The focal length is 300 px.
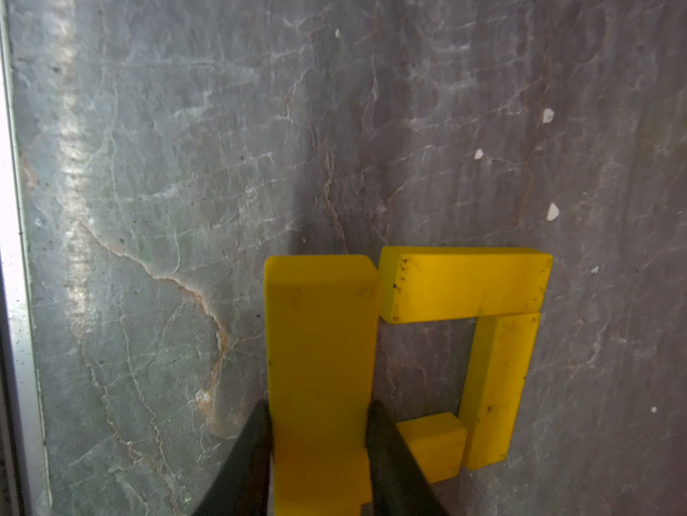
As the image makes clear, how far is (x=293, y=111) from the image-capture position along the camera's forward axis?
0.358ft

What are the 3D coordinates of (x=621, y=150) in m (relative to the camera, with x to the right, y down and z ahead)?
(0.161, -0.059, 0.192)

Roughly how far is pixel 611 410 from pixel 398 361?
0.22 m

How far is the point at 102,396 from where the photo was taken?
107 mm

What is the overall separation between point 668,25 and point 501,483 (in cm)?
28.2

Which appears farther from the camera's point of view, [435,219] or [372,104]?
[435,219]

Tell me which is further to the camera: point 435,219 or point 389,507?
point 435,219

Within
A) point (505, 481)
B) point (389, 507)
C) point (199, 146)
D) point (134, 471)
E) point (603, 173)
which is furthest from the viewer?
point (505, 481)

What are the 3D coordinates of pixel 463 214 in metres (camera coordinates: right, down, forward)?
(0.058, -0.020, 0.156)

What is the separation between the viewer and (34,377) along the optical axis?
99mm

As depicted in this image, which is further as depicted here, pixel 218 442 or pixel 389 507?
pixel 218 442

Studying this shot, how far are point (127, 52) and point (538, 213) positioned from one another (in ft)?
0.66

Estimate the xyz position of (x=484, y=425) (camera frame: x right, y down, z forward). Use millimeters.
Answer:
(78, 87, 181)

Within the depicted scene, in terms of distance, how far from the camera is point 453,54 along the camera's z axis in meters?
0.13

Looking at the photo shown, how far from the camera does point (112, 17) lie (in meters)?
0.08

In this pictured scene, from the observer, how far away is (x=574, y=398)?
24.2cm

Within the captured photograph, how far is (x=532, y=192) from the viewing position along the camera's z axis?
173 millimetres

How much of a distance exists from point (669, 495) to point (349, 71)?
0.51 meters

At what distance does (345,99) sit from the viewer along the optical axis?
116 mm

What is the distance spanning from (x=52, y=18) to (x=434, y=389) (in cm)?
21.4

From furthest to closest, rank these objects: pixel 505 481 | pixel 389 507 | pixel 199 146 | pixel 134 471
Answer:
1. pixel 505 481
2. pixel 134 471
3. pixel 199 146
4. pixel 389 507

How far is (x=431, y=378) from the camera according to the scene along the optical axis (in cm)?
17.7

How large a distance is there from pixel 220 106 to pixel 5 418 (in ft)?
0.42
